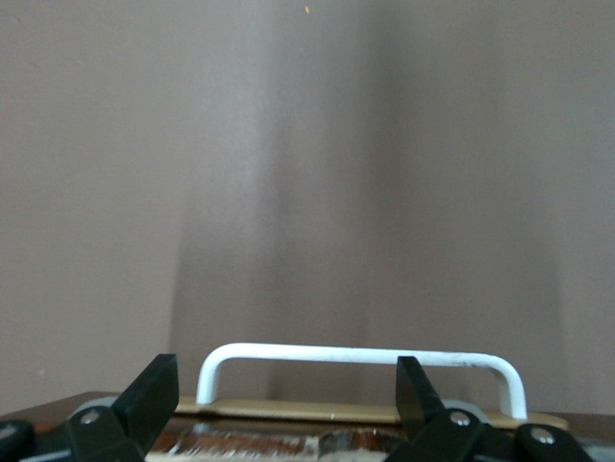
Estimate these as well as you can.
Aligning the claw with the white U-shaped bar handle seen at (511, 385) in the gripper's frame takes 0.127 meters to the right and 0.030 meters down.
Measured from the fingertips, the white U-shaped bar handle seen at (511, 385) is 0.140 meters away.
